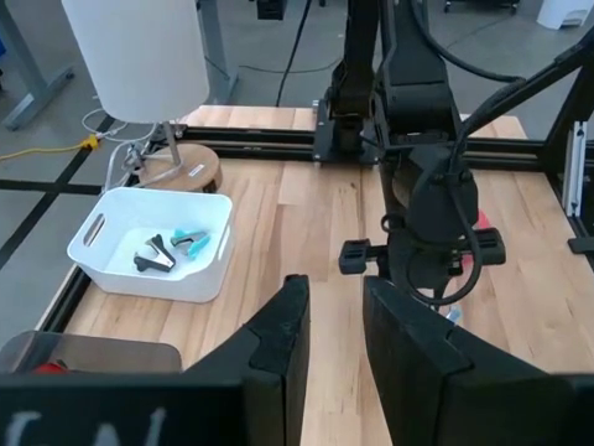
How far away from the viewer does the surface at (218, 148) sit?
0.768 metres
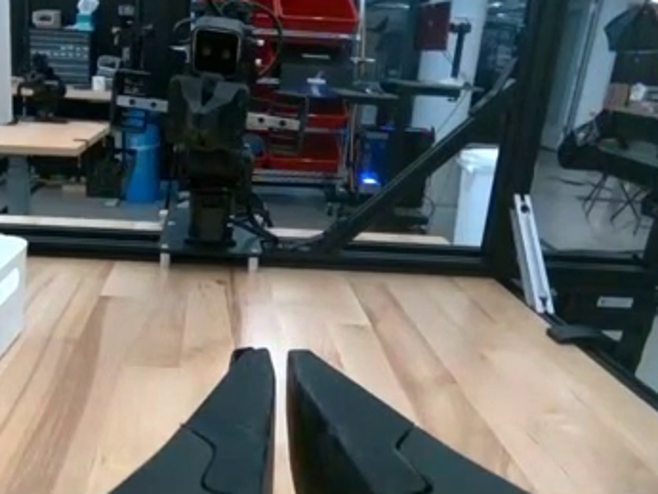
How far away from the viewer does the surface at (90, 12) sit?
4.011 metres
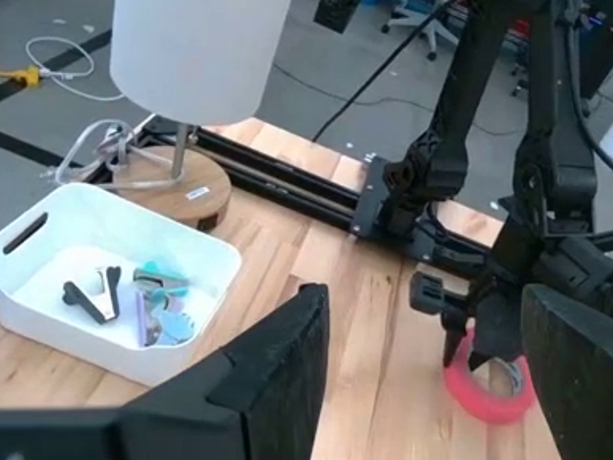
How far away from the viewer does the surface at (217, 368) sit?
0.071 metres
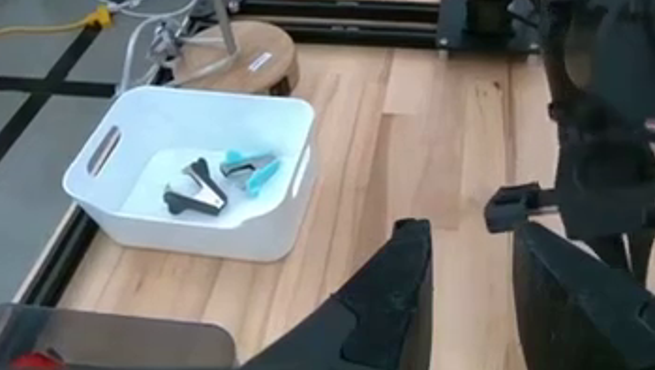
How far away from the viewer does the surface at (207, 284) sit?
0.563 metres
